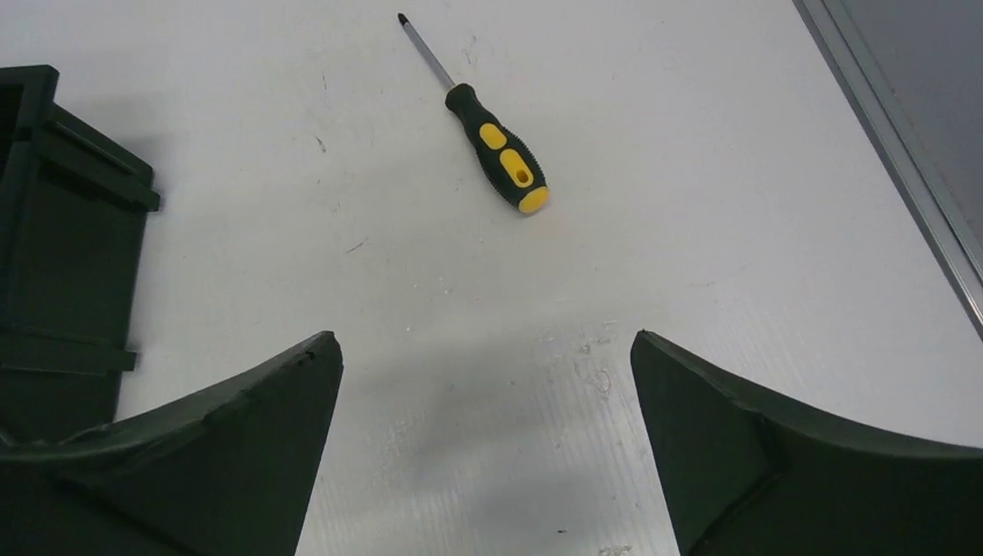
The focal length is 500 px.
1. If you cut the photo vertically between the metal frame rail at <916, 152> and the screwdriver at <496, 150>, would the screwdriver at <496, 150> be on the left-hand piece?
Yes.
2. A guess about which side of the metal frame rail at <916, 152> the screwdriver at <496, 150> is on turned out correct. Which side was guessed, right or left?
Left.
